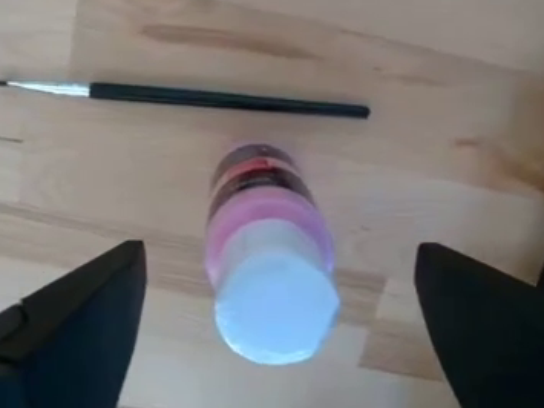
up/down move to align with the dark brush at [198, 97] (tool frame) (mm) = up 18
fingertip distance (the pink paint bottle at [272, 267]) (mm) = 8
